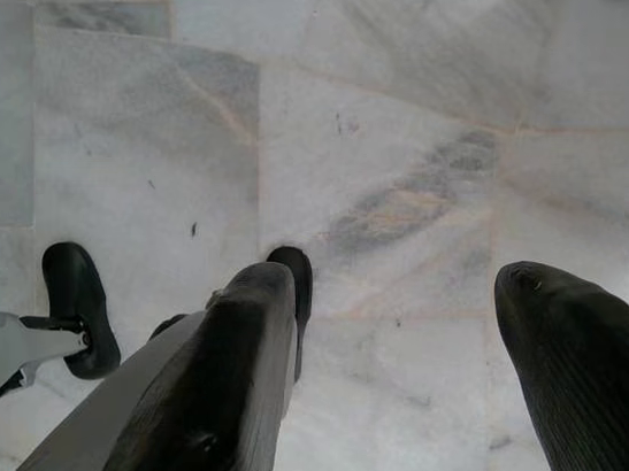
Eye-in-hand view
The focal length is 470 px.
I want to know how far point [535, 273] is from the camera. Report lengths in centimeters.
8.7 centimeters
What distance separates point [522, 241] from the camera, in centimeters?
64.8 centimeters
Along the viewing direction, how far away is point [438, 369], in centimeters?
65.4 centimeters
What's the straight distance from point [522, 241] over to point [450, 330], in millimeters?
162 millimeters
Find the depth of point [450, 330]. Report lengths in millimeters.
651 millimeters
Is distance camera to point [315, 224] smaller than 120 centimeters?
Yes
